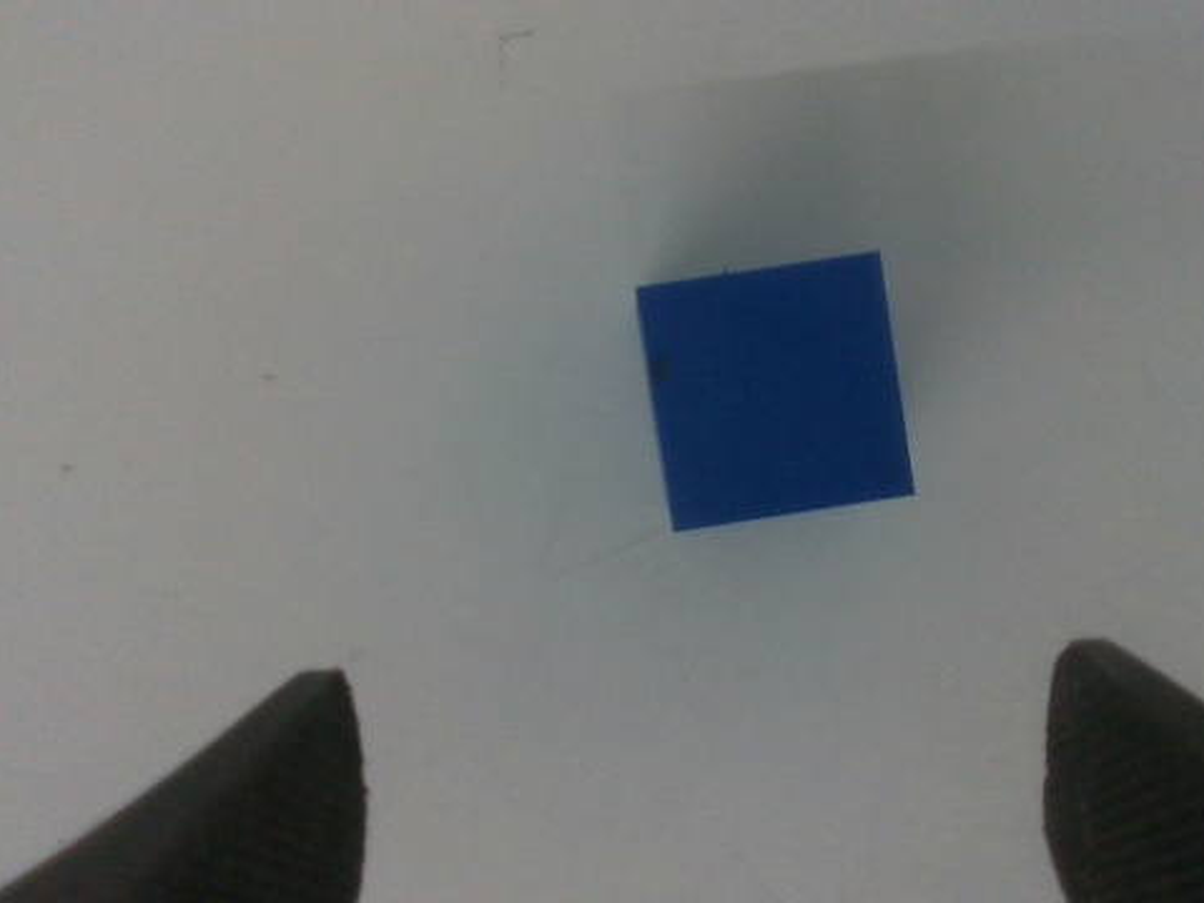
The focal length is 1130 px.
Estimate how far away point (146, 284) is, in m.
0.270
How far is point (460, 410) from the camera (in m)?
0.274
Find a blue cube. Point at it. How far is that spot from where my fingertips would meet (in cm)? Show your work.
Where the fingertips would meet: pixel (717, 748), depth ≈ 11.9 cm
Blue cube: pixel (771, 362), depth ≈ 22.7 cm
Ahead = object depth - fingertip depth = 22.7 - 11.9 = 10.8 cm
Right of the fingertips ≈ 1.4 cm
Down from the fingertips ≈ -4.9 cm
Distance = √(ahead² + right² + down²) = √(10.8² + 1.4² + (-4.9)²) = 11.9 cm
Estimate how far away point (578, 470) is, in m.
0.276
